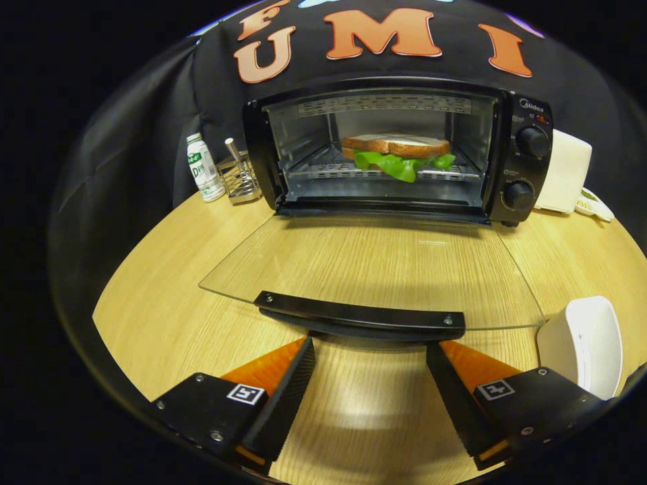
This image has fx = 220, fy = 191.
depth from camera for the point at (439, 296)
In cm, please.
roughly 16.7 cm

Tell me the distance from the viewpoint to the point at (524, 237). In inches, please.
roughly 7.3 in

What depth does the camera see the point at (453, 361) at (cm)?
roughly 8.7 cm

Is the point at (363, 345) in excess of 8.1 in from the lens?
no

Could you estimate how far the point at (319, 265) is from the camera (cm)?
roughly 22.5 cm

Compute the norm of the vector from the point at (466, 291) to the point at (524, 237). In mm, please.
roughly 131 mm

